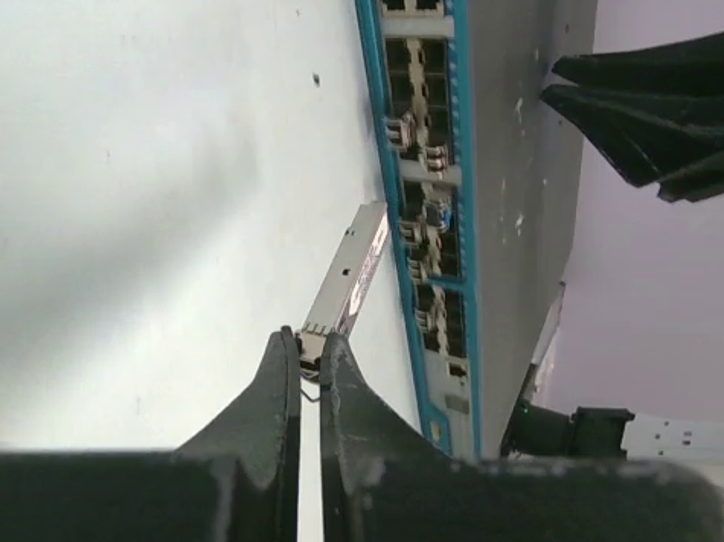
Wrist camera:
- Between the spot at (429, 358) and the spot at (323, 384), which is further from where the shot was taken? Tell me briefly.
- the spot at (429, 358)
- Which of these two is further from the camera: the spot at (78, 76), the spot at (427, 122)? Tell me briefly.
- The spot at (427, 122), I'd say.
- Say which is more distant from the camera: the spot at (616, 370) or the spot at (378, 104). Answer in a sentence.
- The spot at (616, 370) is deeper.
